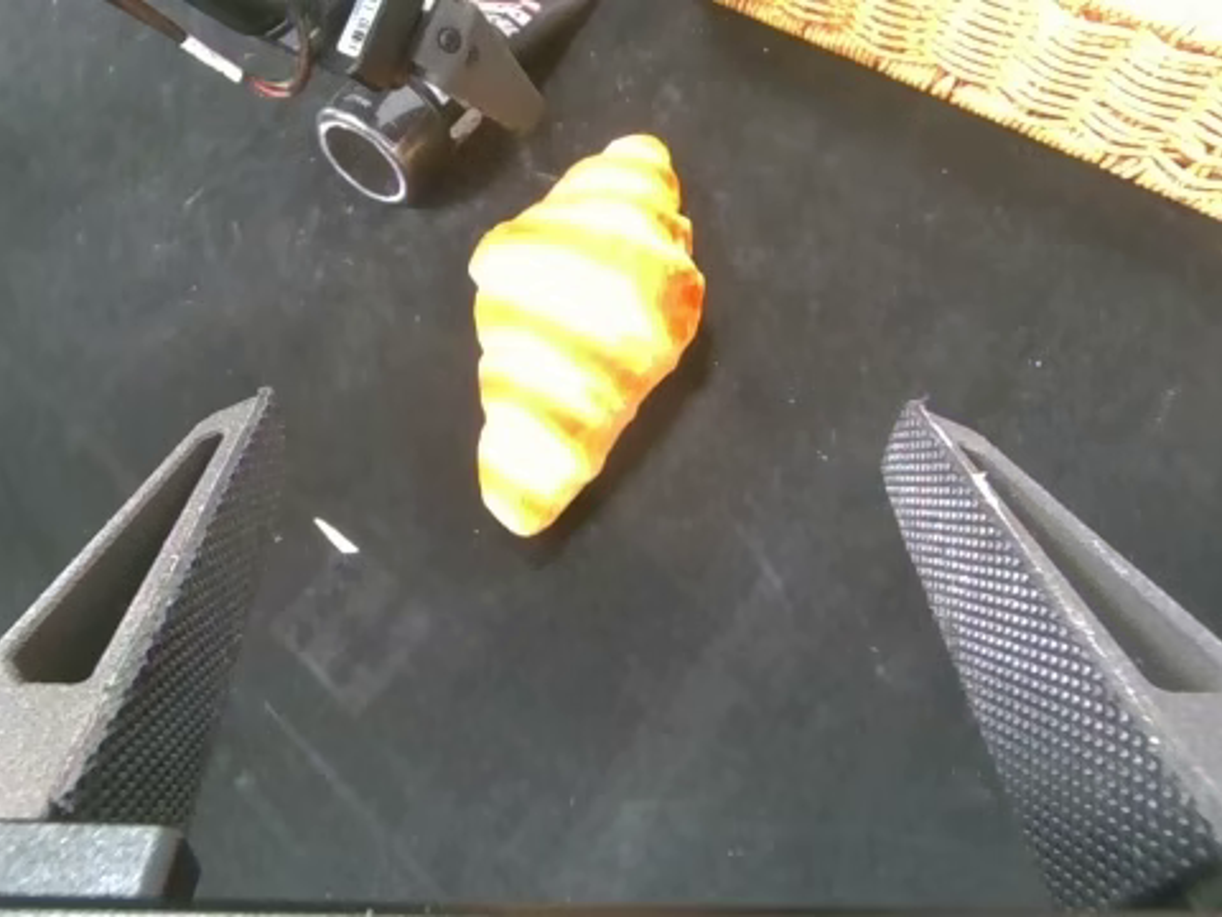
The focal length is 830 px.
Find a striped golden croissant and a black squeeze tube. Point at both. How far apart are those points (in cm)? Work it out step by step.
Striped golden croissant: at (589, 278), depth ≈ 27.3 cm
Black squeeze tube: at (390, 136), depth ≈ 31.4 cm
Gap across the image ≈ 9.6 cm
Depth gap = 31.4 - 27.3 = 4.1 cm
Straight-line distance = √(gap across the image² + depth gap²) = √(9.6² + 4.1²) = 10.4 cm
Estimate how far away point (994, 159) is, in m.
0.29
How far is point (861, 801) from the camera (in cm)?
25.2
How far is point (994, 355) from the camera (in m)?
0.28
